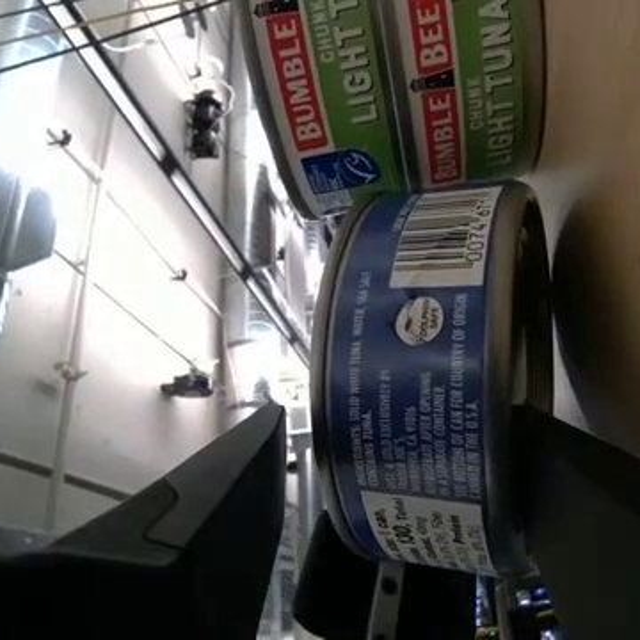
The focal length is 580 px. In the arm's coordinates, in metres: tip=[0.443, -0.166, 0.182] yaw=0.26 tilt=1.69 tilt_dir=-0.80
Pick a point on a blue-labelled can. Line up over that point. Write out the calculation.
Blue-labelled can: at (434, 363)
Where the gripper would land: (400, 421)
Error right in the picture ≈ -0.014 m (measured in the arm's xy plane; from this camera angle, the point appears right of the landing spot)
Error up in the picture ≈ -0.002 m
Picture right, in the arm's axes = (cos(yaw), sin(yaw)) = (cos(0.26), sin(0.26)) = (0.966, 0.257)
Picture up, in the arm's axes = (-sin(yaw), cos(yaw)) = (-0.257, 0.966)
Move = error right × picture right + error up × picture up = -0.014 × (0.966, 0.257) + (-0.002) × (-0.257, 0.966) = (-0.013, -0.006) m
Goal = tip + move = (0.443, -0.166) + (-0.013, -0.006) = (0.430, -0.172) m
Length of the move = √((-0.013)² + (-0.006)²) = 0.014 m
Lined up to begin with (within 0.02 m)? 0.014 < 0.02, so yes
